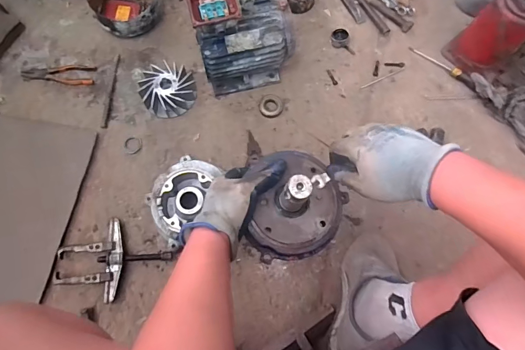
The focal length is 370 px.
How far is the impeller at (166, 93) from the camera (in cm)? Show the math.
Edges: (137, 90), (196, 90)
Actual span ≈ 14.7 cm
Apparent span = 196 − 137 = 59 px
Depth = focal length × actual span / apparent span = 370 × 14.7 / 59 = 92.2 cm
